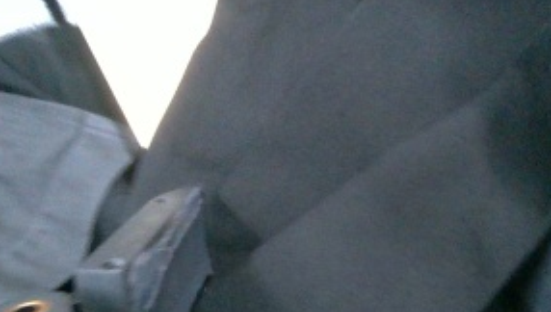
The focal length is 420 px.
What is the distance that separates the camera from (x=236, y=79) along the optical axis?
0.202m

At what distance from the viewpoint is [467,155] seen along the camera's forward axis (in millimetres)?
105

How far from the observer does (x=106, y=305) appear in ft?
0.222

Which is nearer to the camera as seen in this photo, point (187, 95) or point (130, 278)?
point (130, 278)

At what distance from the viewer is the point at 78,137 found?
0.672 feet

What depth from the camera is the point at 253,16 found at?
0.704ft

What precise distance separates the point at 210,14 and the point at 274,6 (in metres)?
0.036

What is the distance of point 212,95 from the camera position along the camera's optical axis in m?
0.199

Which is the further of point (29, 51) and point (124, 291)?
point (29, 51)

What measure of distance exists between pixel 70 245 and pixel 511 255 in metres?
0.170

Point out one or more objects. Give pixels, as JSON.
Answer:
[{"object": "garment", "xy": [374, 239]}]

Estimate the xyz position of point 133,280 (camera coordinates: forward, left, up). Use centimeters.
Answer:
(6.8, 2.2, -2.0)

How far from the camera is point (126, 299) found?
2.64 inches

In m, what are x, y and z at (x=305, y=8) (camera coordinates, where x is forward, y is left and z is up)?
(0.209, -0.015, 0.072)

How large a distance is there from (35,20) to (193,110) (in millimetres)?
115

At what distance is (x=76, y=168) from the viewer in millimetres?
198

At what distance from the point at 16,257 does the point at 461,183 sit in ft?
0.588

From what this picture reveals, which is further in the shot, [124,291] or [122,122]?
[122,122]
